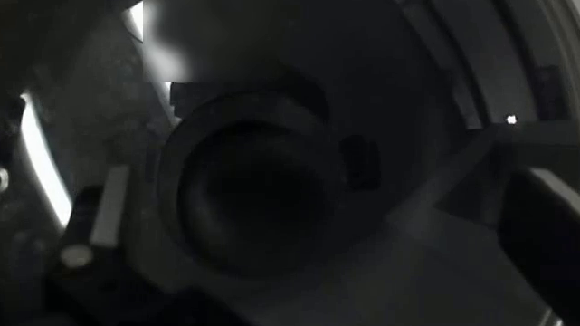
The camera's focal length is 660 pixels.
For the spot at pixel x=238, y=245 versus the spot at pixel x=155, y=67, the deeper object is the spot at pixel x=155, y=67.
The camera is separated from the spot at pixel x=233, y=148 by 19.9 cm.
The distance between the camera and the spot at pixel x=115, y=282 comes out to 10.7 cm.
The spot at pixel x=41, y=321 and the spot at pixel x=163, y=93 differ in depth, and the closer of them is the spot at pixel x=41, y=321.
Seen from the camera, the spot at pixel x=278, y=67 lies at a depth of 32.3 cm.
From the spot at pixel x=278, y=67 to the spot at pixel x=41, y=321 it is 23.1 cm.
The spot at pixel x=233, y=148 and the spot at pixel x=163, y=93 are 13.0 cm apart.
